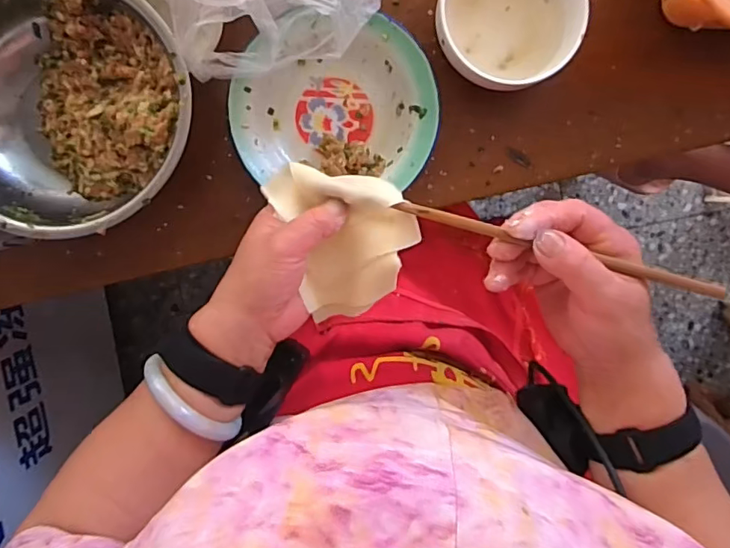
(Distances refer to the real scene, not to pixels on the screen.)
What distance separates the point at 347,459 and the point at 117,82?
352mm

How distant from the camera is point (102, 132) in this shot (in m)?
0.403

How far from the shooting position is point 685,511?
1.108 ft

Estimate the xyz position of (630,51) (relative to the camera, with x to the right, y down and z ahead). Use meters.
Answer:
(0.238, -0.201, 0.462)

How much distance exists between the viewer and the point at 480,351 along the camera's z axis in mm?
465

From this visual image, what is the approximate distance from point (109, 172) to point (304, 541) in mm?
332

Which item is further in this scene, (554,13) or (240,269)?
(554,13)

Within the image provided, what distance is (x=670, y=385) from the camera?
0.336 meters

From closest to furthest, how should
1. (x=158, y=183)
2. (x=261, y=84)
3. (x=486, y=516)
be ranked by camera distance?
(x=486, y=516) → (x=158, y=183) → (x=261, y=84)

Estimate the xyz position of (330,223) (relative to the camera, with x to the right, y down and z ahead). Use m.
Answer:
(-0.023, -0.033, 0.328)

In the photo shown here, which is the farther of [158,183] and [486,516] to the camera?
[158,183]

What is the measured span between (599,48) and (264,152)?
1.041 ft

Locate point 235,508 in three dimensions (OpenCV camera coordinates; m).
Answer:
(-0.061, 0.109, 0.250)

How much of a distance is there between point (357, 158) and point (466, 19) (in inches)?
6.09

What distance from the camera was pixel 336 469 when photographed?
0.261 meters

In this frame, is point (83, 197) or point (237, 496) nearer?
point (237, 496)

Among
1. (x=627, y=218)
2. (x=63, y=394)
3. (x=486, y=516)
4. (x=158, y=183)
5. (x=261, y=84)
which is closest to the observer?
(x=486, y=516)

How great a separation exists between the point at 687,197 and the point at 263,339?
1.102 m

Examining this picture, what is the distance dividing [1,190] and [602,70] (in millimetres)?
525

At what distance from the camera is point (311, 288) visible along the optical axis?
358 millimetres

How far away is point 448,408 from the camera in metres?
0.340

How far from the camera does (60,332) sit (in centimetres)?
74.0

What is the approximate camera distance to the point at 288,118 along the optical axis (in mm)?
444
